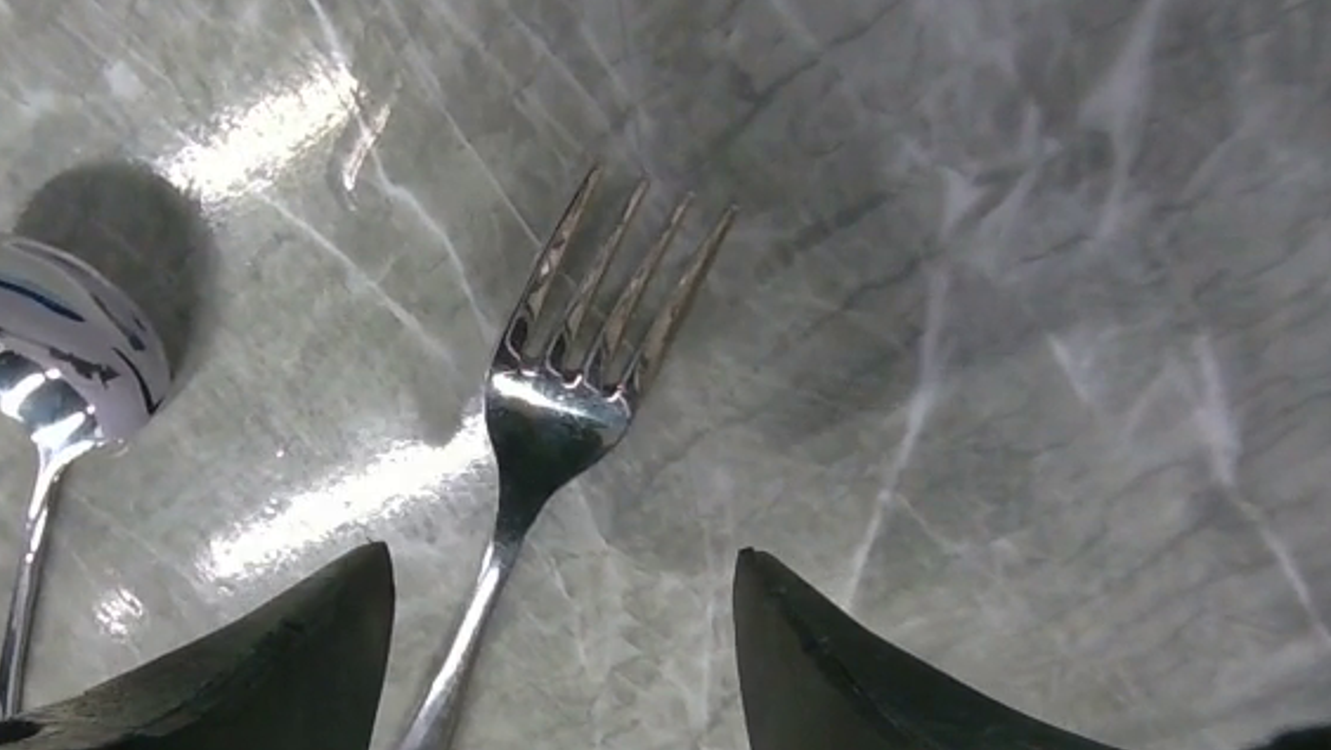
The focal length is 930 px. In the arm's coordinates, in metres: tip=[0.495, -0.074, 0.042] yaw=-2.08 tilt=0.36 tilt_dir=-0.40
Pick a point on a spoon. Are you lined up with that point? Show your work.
Spoon: pixel (72, 363)
Going straight down, the gripper lands at: (570, 492)
Error right in the picture ~ -0.074 m
Error up in the picture ~ 0.033 m
Picture right, in the arm's axes = (cos(yaw), sin(yaw)) = (cos(-2.08), sin(-2.08)) = (-0.487, -0.873)
Picture up, in the arm's axes = (-sin(yaw), cos(yaw)) = (0.873, -0.487)
Move = error right * picture right + error up * picture up = -0.074 * (-0.487, -0.873) + 0.033 * (0.873, -0.487) = (0.065, 0.049) m
Goal = tip + move = (0.495, -0.074) + (0.065, 0.049) = (0.560, -0.025) m
Length of the move = sqrt(0.065**2 + 0.049**2) = 0.081 m
Lined up (within 0.02 m)? 0.081 >= 0.02, so no
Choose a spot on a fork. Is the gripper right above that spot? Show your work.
Fork: pixel (561, 391)
Going straight down, the gripper lands at: (570, 492)
Error right in the picture ~ -0.001 m
Error up in the picture ~ 0.021 m
Picture right, in the arm's axes = (cos(yaw), sin(yaw)) = (cos(-2.08), sin(-2.08)) = (-0.487, -0.873)
Picture up, in the arm's axes = (-sin(yaw), cos(yaw)) = (0.873, -0.487)
Move = error right * picture right + error up * picture up = -0.001 * (-0.487, -0.873) + 0.021 * (0.873, -0.487) = (0.019, -0.009) m
Goal = tip + move = (0.495, -0.074) + (0.019, -0.009) = (0.514, -0.083) m
Length of the move = sqrt(0.019**2 + (-0.009)**2) = 0.021 m
Lined up (within 0.02 m)? 0.021 >= 0.02, so no
